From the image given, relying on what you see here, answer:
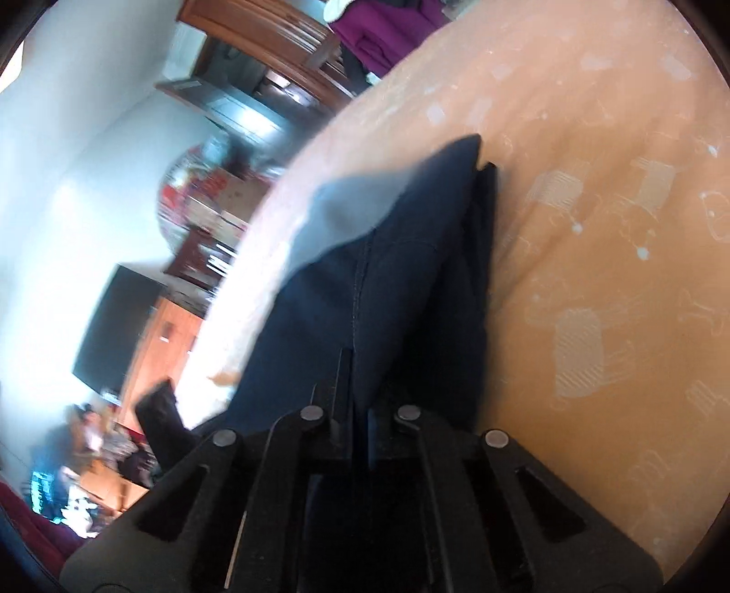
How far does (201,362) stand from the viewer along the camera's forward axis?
0.684 meters

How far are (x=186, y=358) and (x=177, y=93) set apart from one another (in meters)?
2.191

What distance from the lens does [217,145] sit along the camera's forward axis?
1779 mm

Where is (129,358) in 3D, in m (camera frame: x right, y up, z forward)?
(-1.333, -0.382, 1.168)

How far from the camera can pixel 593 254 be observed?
0.087 m

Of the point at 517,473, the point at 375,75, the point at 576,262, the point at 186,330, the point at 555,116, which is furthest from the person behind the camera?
the point at 186,330

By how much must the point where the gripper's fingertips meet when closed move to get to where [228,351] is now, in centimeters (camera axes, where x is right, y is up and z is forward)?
(-25.8, -7.7, 36.5)

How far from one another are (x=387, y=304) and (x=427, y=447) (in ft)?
0.201

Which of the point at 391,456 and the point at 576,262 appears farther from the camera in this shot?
the point at 576,262

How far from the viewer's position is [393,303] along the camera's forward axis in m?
0.112

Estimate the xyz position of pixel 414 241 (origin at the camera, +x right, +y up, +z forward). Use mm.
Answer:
(24, 23, 123)

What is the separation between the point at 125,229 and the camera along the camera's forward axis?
1464mm

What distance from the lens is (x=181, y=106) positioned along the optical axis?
5.981ft

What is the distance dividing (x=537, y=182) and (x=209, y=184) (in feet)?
6.541

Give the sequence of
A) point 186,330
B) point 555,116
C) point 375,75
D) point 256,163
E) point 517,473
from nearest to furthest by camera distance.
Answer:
1. point 517,473
2. point 555,116
3. point 375,75
4. point 186,330
5. point 256,163

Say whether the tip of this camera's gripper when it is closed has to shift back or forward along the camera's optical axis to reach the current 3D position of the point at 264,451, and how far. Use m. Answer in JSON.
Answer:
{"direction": "back", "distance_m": 0.064}

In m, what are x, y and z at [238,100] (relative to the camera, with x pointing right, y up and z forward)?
(-1.227, 1.923, 2.116)

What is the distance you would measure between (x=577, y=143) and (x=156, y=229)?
2.258 m

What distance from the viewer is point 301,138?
245.4 centimetres

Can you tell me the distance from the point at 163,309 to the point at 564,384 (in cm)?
166.3

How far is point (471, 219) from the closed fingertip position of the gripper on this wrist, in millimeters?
98

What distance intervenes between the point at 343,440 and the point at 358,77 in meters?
1.592

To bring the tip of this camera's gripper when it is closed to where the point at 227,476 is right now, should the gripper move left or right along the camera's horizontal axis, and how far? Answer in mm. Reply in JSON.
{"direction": "left", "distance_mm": 32}

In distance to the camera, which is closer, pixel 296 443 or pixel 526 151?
pixel 296 443

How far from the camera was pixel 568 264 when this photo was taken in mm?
97

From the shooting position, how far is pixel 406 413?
0.251 feet

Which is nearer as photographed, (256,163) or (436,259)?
(436,259)
